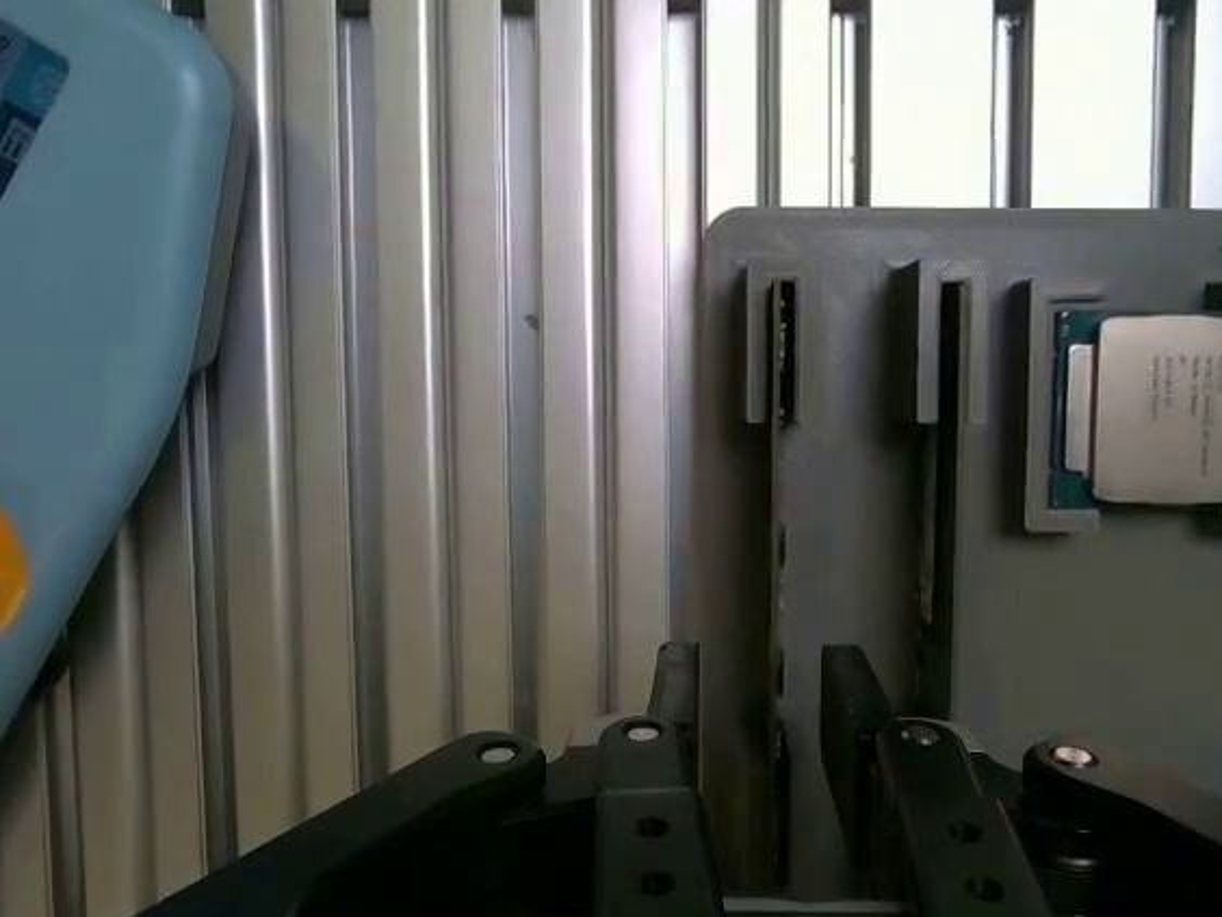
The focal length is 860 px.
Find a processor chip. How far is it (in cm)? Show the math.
Position in the image: (1177, 378)
Edge pixels: (1178, 317), (1178, 504)
Size in pixels = 504 - 317 = 187 px
Real size ≈ 4.2 cm
Distance = focal length · real size / size in pixels = 860 · 4.2 / 187 = 19.3 cm
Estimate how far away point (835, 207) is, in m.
0.202
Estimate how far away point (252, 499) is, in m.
0.214
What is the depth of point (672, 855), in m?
0.080
